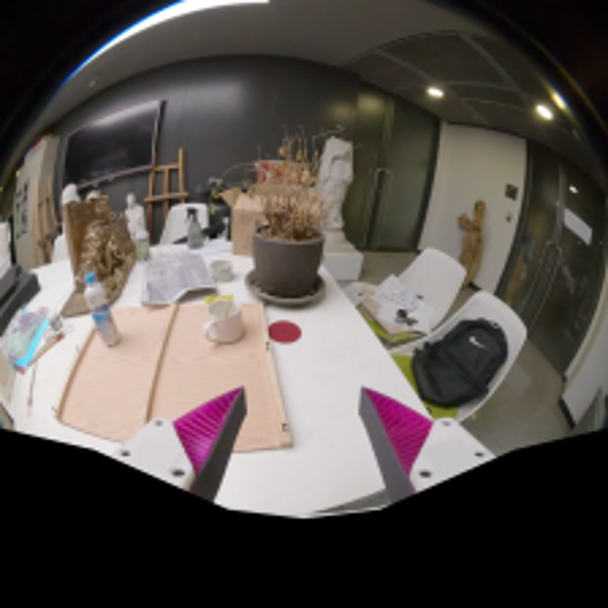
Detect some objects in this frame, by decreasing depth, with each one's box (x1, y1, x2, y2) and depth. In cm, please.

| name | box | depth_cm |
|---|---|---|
| brown sculpture | [459, 201, 486, 288] | 258.0 |
| white plaster statue | [318, 136, 356, 252] | 215.6 |
| wooden easel | [144, 149, 187, 236] | 204.4 |
| white plaster statue | [125, 193, 147, 239] | 190.4 |
| white chair | [160, 204, 209, 244] | 175.7 |
| white chair | [345, 247, 467, 328] | 130.8 |
| cardboard box | [231, 195, 266, 258] | 93.8 |
| white chair | [391, 290, 527, 421] | 91.6 |
| white mug | [212, 261, 233, 282] | 80.0 |
| black backpack | [413, 318, 508, 407] | 79.3 |
| potted dried plant | [250, 138, 326, 299] | 65.0 |
| red round coaster | [269, 323, 301, 345] | 63.4 |
| white mug | [204, 301, 244, 345] | 53.5 |

